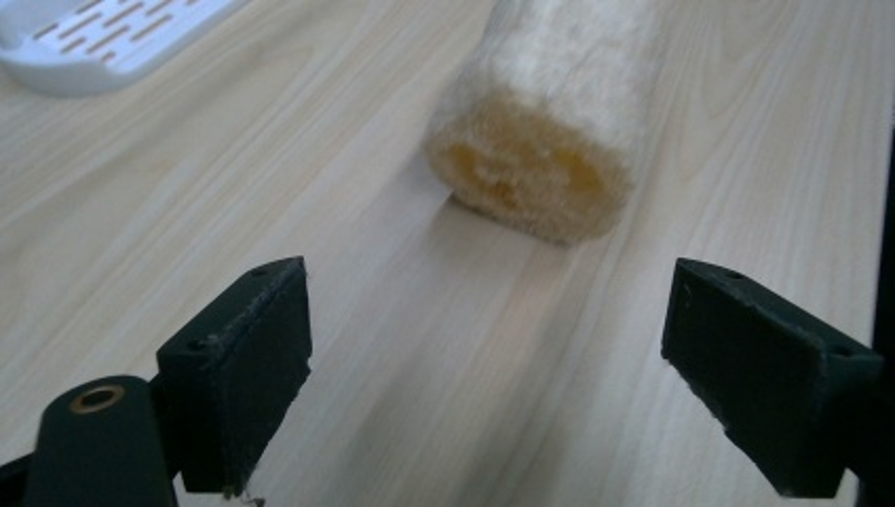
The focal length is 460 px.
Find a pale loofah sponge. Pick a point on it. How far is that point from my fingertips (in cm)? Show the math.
Where the fingertips would meet: pixel (489, 279), depth ≈ 11.2 cm
Pale loofah sponge: pixel (535, 136), depth ≈ 11.4 cm
Forward = object depth − fingertip depth = 11.4 − 11.2 = 0.2 cm
Right of the fingertips ≈ 1.2 cm
Down from the fingertips ≈ -3.6 cm
Total distance = √(forward² + right² + down²) = √(0.2² + 1.2² + (-3.6)²) = 3.8 cm
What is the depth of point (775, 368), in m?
0.069
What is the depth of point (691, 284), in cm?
8.5
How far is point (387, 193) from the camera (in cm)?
16.6
